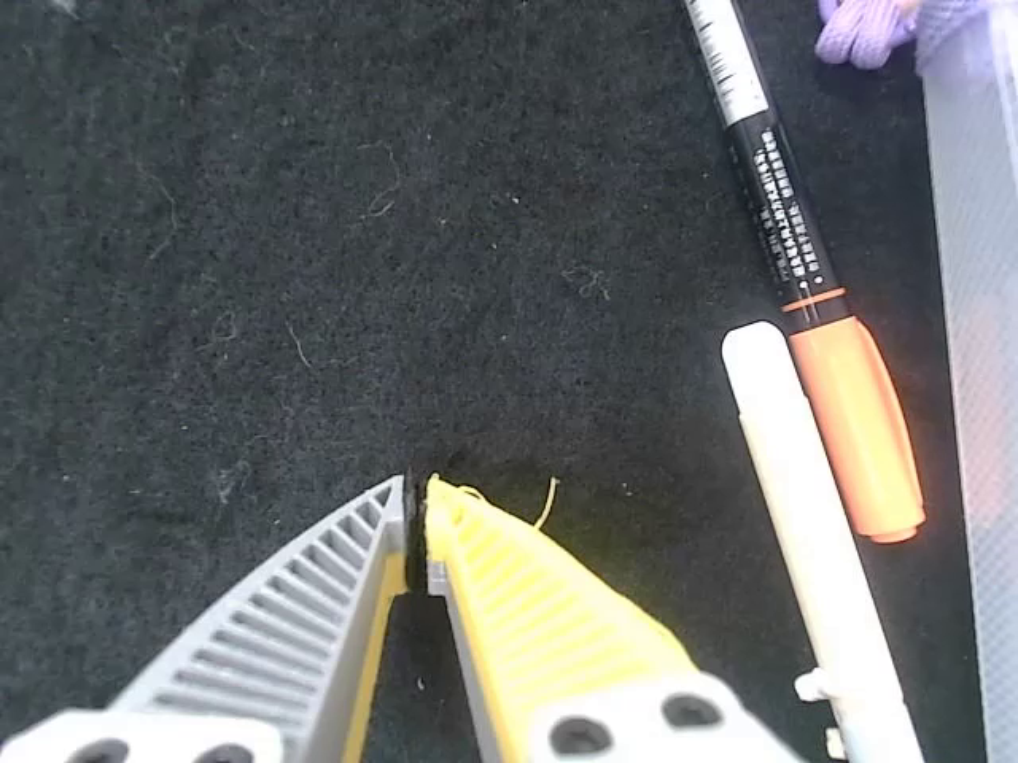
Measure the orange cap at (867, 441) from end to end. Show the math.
Actual size ~ 4.2 cm
Endpoints: (827, 324), (902, 539)
Apparent size = sqrt((902 - 827)**2 + (539 - 324)**2) = 228 px
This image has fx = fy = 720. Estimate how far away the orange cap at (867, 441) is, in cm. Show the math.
Depth = focal length * actual size / apparent size = 720 * 4.2 / 228 = 13.3 cm
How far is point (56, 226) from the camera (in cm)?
13.8
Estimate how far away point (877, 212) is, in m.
0.147
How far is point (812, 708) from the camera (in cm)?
13.7
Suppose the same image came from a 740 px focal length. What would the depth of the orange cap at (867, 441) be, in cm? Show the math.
Depth = focal length * actual size / apparent size = 740 * 4.2 / 228 = 13.6 cm
